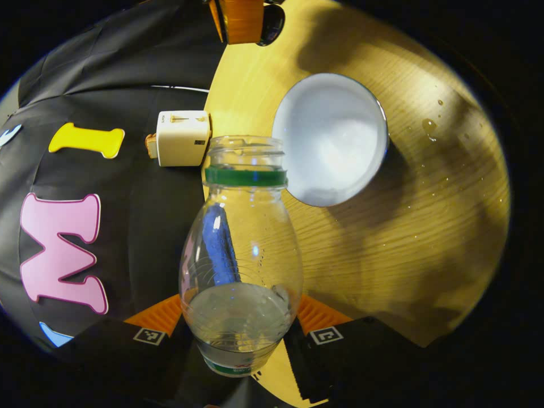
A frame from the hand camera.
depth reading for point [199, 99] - 619 mm
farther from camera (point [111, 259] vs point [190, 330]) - point [111, 259]
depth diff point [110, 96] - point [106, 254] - 73 mm
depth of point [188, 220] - 477 mm
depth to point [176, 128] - 380 mm
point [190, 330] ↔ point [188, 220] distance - 452 mm
